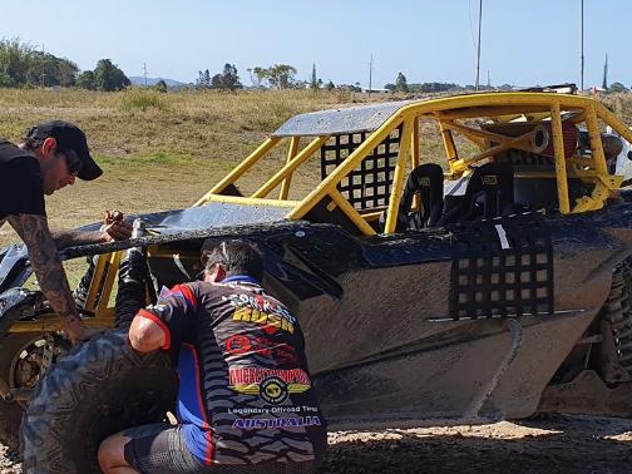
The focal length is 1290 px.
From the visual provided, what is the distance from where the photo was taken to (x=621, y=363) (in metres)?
6.43

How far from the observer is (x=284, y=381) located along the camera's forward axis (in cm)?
471

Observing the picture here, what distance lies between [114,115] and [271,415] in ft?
96.1

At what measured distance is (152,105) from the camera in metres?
36.0

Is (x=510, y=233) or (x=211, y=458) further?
(x=510, y=233)

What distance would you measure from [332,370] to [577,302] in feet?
4.04

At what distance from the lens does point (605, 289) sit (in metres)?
6.01

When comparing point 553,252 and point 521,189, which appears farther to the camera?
point 521,189

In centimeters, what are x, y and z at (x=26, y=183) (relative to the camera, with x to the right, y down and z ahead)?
(-114, -21, 515)

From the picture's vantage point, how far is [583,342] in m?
6.31

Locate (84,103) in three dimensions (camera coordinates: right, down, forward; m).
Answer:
(-7.00, -4.04, 39.34)

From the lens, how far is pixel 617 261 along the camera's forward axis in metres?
5.95

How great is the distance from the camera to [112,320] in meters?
5.93

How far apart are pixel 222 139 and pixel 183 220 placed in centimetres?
2633

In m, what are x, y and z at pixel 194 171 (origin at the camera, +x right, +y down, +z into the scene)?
(-2.66, -1.45, 28.56)

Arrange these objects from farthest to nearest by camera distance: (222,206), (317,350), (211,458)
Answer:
(222,206)
(317,350)
(211,458)

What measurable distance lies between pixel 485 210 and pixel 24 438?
9.85 feet

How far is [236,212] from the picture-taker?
246 inches

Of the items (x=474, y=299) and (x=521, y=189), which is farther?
(x=521, y=189)

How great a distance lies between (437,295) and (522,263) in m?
0.43

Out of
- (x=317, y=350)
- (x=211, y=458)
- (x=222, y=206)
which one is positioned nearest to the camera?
(x=211, y=458)

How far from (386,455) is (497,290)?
4.64 feet

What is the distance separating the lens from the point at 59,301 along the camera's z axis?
508 centimetres
